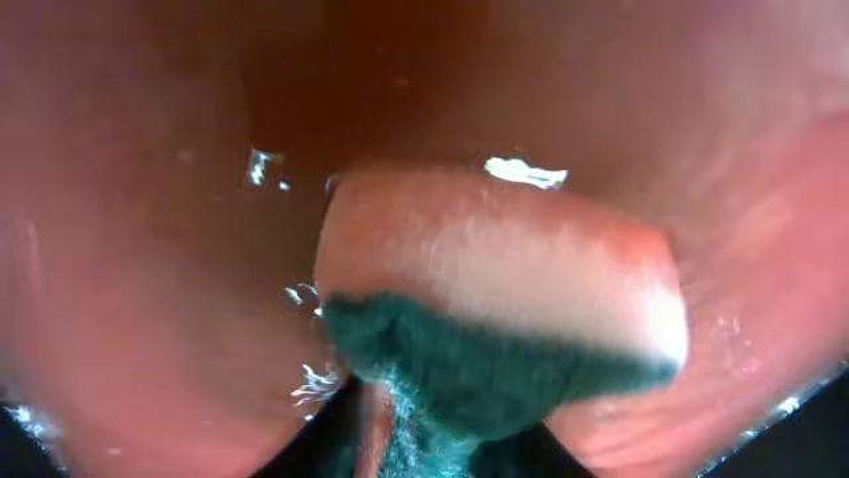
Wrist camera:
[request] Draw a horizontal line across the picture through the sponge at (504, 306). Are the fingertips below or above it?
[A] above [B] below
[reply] B
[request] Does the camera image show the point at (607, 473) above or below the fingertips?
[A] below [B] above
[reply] A
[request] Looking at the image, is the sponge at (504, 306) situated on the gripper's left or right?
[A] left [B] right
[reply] B
